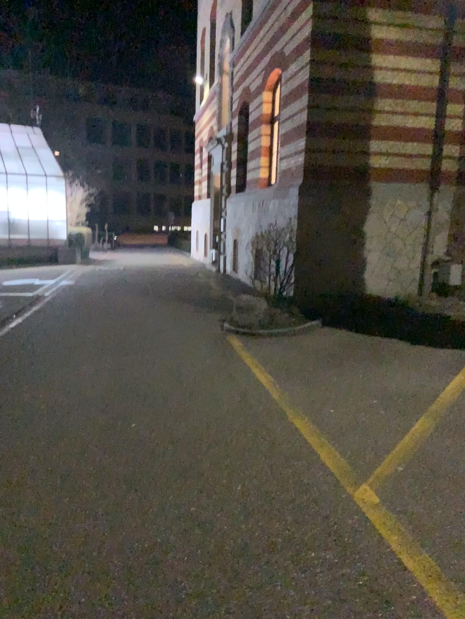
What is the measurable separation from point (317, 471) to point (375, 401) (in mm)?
1461

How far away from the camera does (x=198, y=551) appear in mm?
2484

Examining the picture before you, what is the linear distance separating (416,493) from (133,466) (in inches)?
69.5

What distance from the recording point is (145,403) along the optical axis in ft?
14.9

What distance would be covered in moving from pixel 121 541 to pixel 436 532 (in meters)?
1.59

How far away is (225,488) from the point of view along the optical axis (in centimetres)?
308

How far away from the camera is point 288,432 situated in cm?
388

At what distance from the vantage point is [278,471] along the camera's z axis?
329cm

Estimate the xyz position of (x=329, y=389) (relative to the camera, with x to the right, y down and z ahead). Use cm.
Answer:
(93, 82, 487)

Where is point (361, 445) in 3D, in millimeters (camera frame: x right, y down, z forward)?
(925, 1019, 3682)

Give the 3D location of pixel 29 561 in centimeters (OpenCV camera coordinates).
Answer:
(-95, 122, 242)

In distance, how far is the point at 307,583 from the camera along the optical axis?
7.41ft

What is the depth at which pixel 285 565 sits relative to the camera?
93.3 inches

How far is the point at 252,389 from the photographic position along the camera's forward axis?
497 cm

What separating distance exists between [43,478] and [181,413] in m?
1.35

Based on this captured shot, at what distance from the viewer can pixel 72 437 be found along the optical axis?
3836 mm
